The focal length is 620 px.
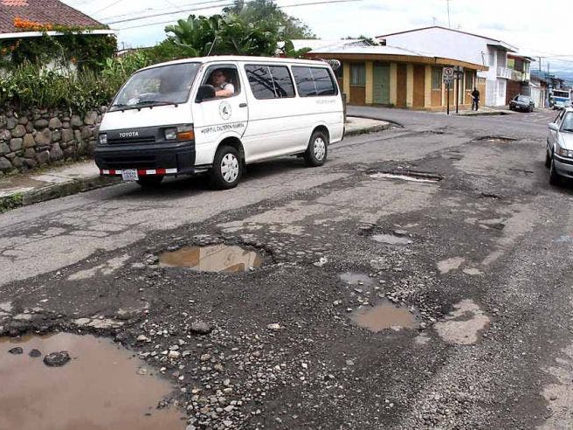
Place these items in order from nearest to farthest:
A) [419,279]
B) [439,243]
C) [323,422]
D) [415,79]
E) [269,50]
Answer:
[323,422]
[419,279]
[439,243]
[269,50]
[415,79]

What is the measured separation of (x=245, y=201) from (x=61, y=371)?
483 cm

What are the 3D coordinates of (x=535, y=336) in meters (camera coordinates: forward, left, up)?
(4.68, -1.81, -0.89)

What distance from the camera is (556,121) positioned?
13.7 m

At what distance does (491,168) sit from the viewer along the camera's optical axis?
12.7m

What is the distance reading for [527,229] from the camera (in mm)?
7958

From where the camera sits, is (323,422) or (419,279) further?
(419,279)

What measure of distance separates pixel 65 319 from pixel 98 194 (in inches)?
211

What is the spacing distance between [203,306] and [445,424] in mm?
2069

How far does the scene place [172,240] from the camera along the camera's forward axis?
21.5 ft

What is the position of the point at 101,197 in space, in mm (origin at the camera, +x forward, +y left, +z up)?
(9306, 2802, 259)

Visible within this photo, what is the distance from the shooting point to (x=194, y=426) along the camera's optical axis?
330cm

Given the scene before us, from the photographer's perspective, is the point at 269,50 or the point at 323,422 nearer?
the point at 323,422

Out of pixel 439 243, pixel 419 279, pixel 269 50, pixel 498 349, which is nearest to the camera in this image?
pixel 498 349

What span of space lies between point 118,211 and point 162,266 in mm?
2614

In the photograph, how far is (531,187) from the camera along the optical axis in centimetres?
1115

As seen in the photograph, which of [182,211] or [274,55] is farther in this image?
[274,55]

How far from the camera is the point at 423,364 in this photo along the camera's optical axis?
13.5 ft

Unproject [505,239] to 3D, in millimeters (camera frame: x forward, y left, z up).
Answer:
(7326, -2493, -275)

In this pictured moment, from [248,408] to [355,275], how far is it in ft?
7.75

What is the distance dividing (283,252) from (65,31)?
15.0 metres

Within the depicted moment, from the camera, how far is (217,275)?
5.53 meters

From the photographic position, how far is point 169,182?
10335 mm
